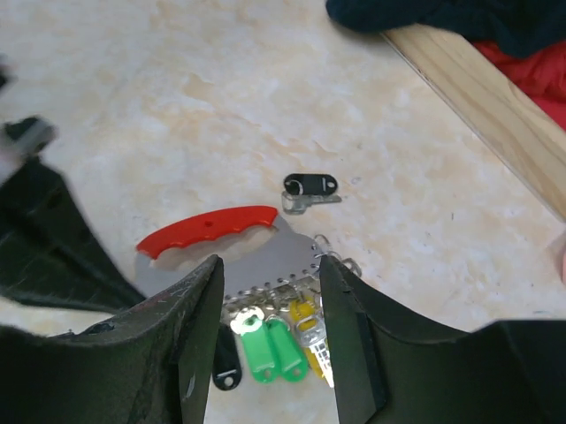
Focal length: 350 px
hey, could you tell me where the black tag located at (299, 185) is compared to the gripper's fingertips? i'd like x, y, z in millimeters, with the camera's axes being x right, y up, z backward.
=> (18, 47, -159)
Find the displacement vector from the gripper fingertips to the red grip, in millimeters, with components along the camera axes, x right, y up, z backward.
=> (-61, 10, -141)
